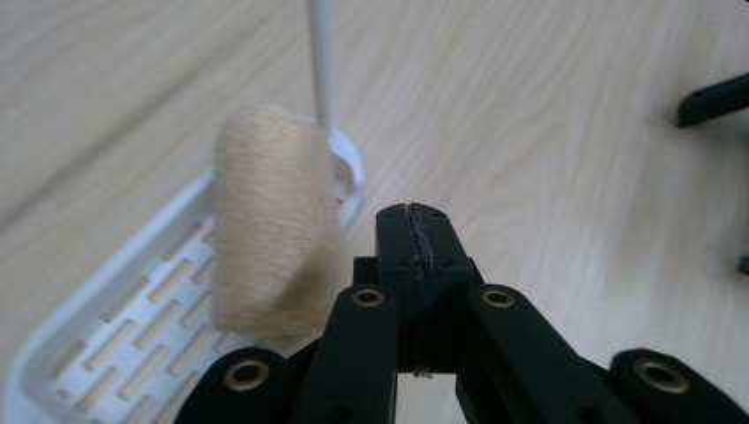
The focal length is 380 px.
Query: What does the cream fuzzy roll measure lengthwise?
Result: Around 3.2 in long.
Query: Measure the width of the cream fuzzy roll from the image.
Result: That'd be about 1.7 in.
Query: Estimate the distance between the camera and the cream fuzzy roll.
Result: It's roughly 4.9 in from the lens.
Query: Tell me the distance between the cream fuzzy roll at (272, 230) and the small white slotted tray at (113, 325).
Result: It's about 3.5 in.
